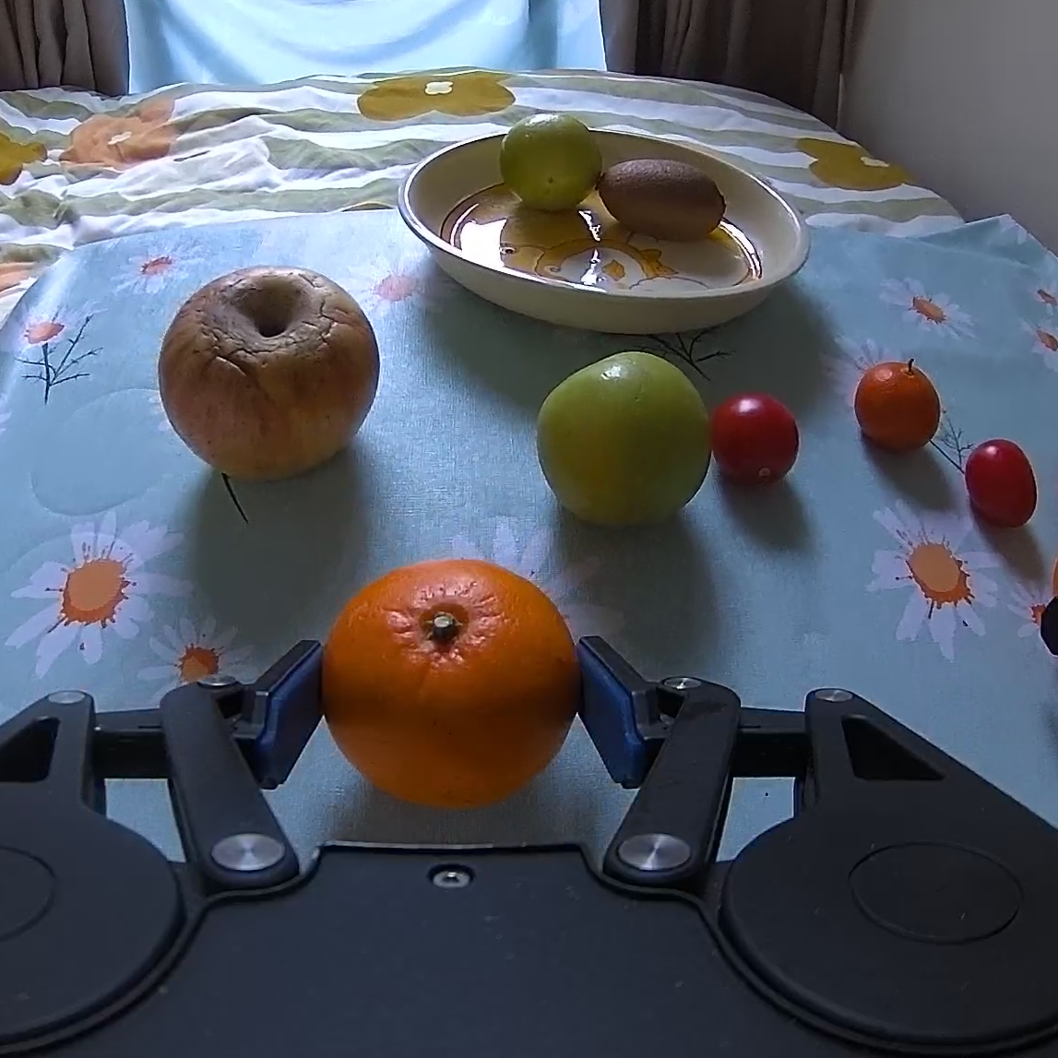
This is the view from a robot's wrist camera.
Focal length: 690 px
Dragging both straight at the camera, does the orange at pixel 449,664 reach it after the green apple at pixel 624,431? No
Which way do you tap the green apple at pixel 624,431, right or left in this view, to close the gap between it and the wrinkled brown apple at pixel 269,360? Left
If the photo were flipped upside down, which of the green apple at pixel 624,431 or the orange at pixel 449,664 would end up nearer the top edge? The orange
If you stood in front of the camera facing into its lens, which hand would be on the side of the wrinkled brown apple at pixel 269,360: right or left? Right
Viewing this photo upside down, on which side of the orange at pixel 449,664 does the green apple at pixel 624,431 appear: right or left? Left
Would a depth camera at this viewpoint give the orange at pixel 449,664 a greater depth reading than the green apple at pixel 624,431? No
